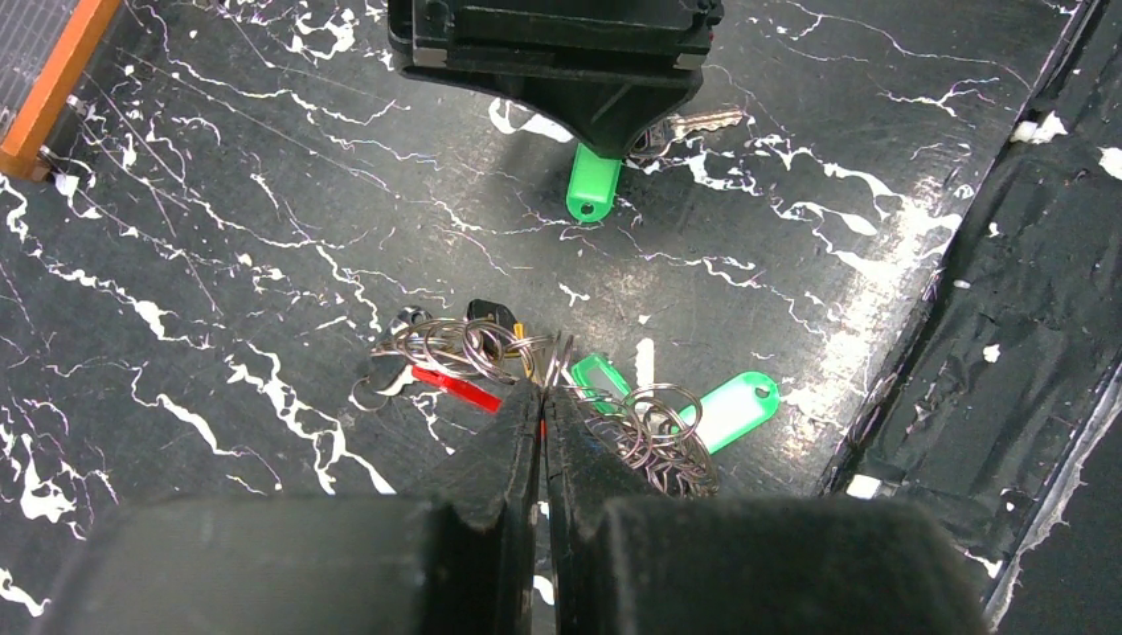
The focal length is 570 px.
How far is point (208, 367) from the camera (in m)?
0.31
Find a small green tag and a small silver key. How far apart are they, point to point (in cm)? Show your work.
Small green tag: pixel (594, 179), depth ≈ 26.0 cm
Small silver key: pixel (660, 144), depth ≈ 26.6 cm
Gap in the image plane ≈ 3.6 cm
Depth gap = 26.6 - 26.0 = 0.6 cm
Straight-line distance = sqrt(gap in the image plane^2 + depth gap^2) = sqrt(3.6^2 + 0.6^2) = 3.6 cm
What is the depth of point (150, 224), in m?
0.33
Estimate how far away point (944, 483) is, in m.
0.23
